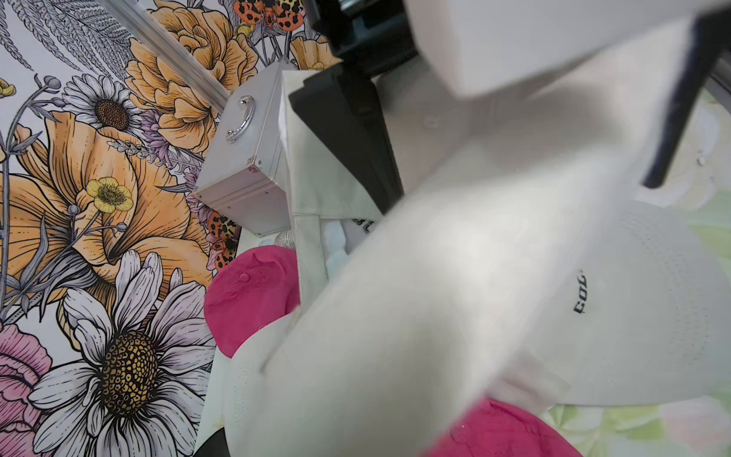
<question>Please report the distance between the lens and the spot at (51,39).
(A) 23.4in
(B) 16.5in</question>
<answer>(B) 16.5in</answer>
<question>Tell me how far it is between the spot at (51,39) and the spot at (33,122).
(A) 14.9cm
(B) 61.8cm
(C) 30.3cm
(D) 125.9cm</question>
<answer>(A) 14.9cm</answer>
